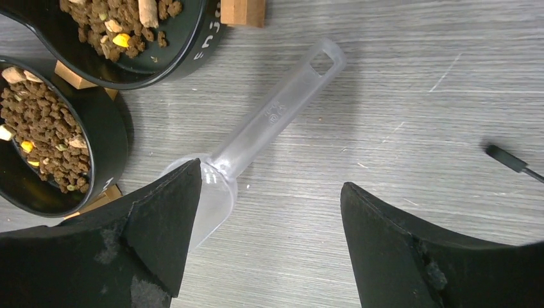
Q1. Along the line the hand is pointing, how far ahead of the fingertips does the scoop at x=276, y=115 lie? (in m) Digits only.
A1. 0.066

